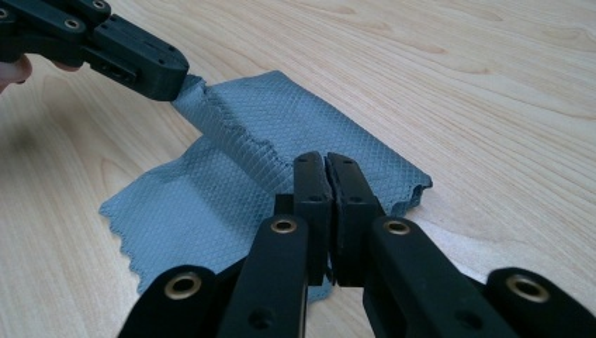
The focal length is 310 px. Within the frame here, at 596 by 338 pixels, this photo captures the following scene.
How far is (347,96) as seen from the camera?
0.674ft

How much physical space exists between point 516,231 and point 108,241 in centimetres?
21.0

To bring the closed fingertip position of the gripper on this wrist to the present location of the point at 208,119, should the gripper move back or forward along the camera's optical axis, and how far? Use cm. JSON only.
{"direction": "forward", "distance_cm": 3.5}

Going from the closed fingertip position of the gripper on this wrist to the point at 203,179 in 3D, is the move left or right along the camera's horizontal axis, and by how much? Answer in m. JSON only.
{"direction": "left", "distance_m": 0.062}

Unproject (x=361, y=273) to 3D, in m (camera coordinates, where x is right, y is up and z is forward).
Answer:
(0.016, -0.027, 0.077)

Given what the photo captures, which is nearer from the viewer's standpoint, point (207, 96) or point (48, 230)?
point (207, 96)

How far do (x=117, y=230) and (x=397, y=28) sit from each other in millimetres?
240

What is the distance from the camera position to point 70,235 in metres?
0.17

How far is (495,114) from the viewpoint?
183mm

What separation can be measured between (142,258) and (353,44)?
8.01 inches

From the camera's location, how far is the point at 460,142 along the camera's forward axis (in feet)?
0.58

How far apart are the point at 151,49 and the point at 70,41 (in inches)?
1.21

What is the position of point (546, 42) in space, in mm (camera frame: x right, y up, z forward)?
(173, 88, 211)

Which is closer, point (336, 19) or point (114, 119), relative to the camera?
point (114, 119)

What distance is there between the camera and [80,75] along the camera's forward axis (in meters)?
0.26

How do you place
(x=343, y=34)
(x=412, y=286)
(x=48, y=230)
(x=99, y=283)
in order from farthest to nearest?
(x=343, y=34), (x=48, y=230), (x=99, y=283), (x=412, y=286)

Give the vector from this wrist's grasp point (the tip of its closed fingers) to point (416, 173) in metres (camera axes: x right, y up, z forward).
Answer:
(0.042, 0.004, 0.017)

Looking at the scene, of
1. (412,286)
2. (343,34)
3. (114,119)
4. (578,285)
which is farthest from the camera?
(343,34)

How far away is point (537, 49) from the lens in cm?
20.9

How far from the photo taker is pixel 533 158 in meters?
0.17

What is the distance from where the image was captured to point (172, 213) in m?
0.17

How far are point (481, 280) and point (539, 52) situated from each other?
0.557 feet

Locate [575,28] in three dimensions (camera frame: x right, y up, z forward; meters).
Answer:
(0.197, 0.099, 0.216)

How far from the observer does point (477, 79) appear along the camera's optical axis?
200mm

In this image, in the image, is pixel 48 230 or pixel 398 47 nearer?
pixel 48 230

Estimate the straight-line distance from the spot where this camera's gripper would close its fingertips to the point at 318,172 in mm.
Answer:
28

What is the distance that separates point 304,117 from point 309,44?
111 mm
